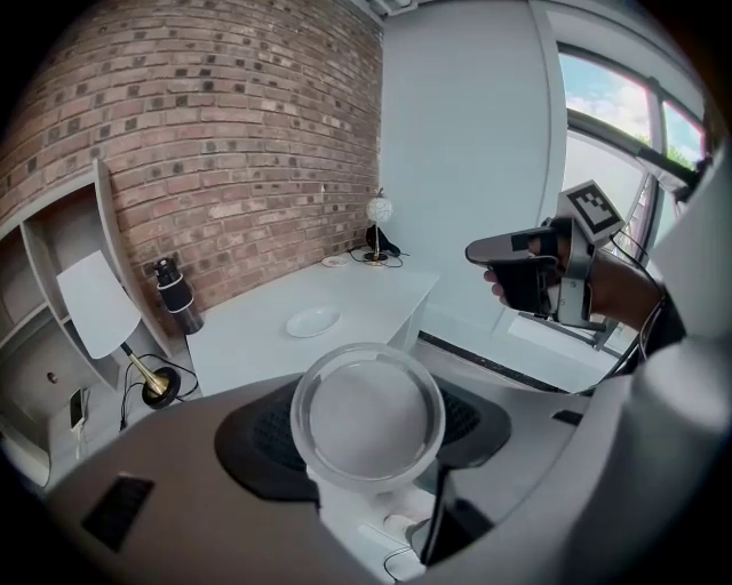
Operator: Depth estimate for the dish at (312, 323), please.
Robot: 0.524 m
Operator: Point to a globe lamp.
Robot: (380, 209)
